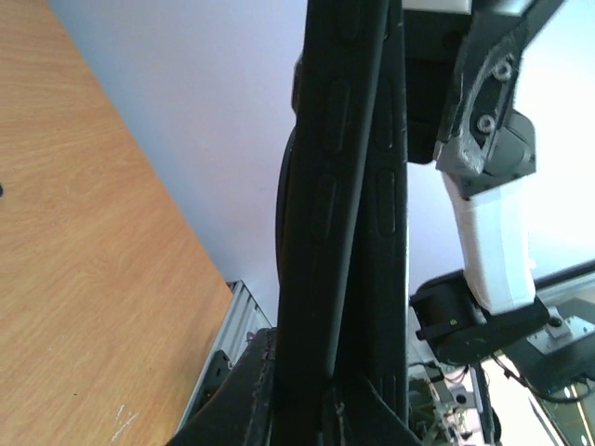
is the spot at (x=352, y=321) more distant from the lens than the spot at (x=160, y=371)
No
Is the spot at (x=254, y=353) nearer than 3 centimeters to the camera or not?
No
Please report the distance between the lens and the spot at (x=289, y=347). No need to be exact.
6 centimeters
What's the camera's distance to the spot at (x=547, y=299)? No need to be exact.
74 centimeters
